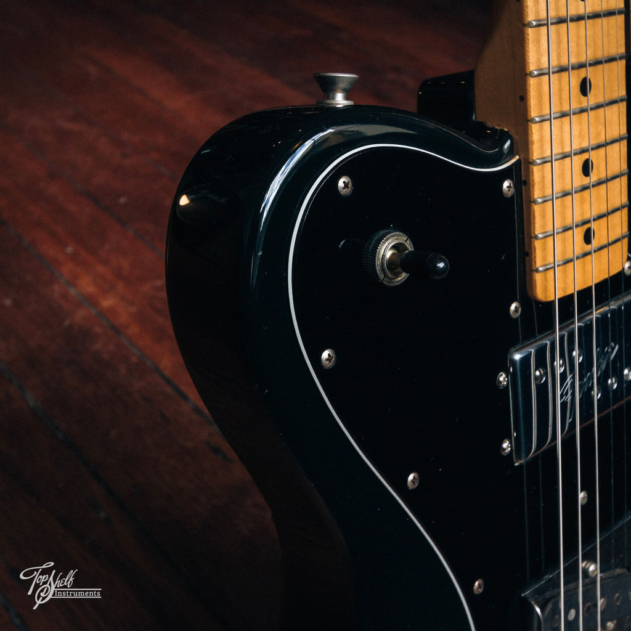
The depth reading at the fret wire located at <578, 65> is 526 mm.
